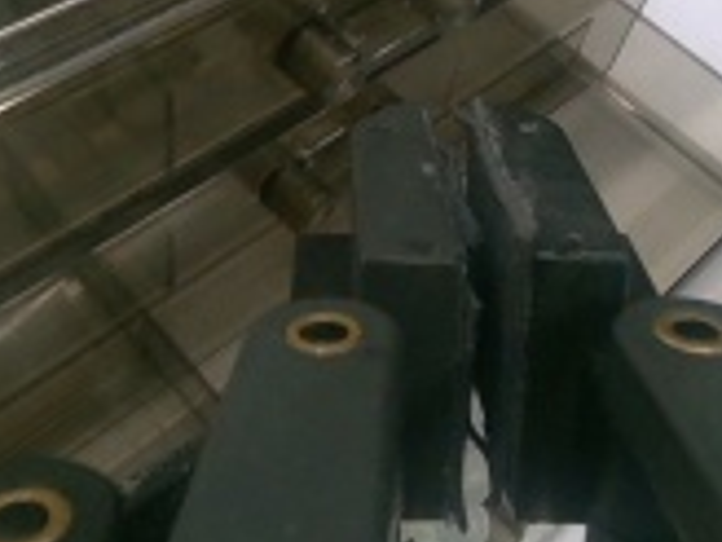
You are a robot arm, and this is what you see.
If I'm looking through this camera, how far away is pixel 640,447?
I'd estimate 7.0 cm.

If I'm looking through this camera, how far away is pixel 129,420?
I'd estimate 19.2 cm.

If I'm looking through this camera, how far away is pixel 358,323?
I'd estimate 7.5 cm.

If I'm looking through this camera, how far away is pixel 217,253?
I'd estimate 17.1 cm.

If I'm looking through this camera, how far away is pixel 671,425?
I'd estimate 6.5 cm.

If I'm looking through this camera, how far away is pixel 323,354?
I'd estimate 7.2 cm.

